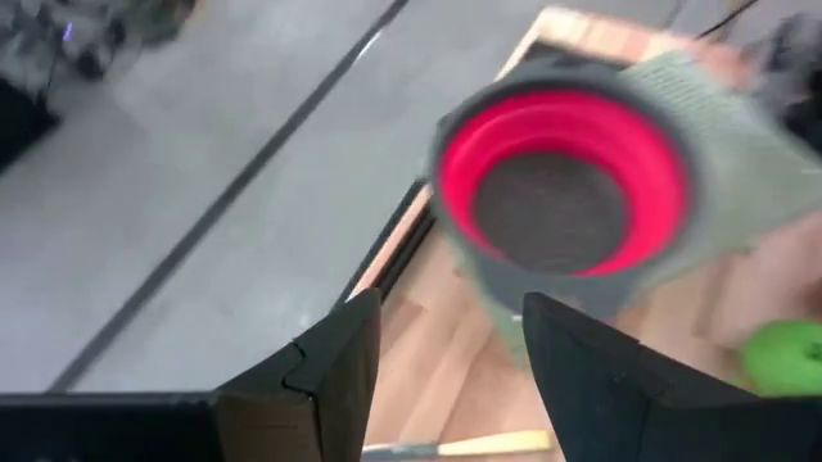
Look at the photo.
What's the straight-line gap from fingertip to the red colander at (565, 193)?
Approx. 305 mm.
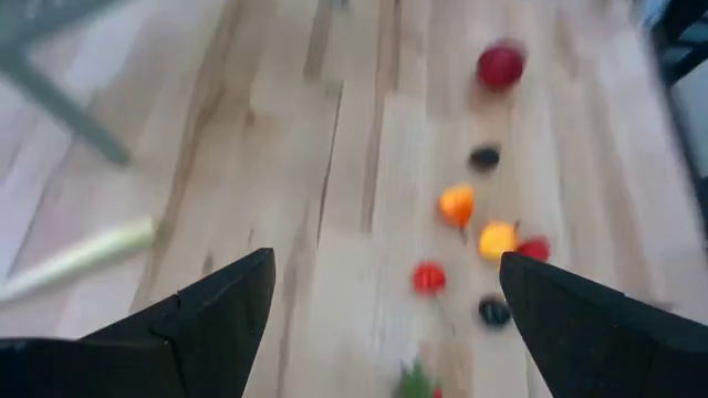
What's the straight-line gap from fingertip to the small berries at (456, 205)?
Approx. 204 mm.
